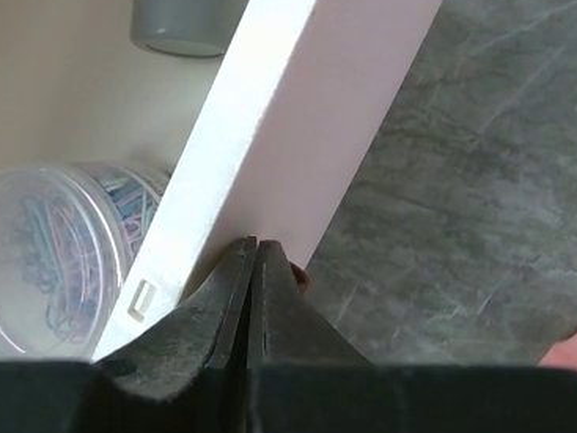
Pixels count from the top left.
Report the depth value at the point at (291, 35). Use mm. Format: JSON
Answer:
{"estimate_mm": 120}
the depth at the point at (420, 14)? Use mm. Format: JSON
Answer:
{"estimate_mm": 166}
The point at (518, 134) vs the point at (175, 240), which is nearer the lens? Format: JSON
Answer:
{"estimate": "point at (175, 240)"}
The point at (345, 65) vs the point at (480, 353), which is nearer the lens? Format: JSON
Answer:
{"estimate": "point at (345, 65)"}
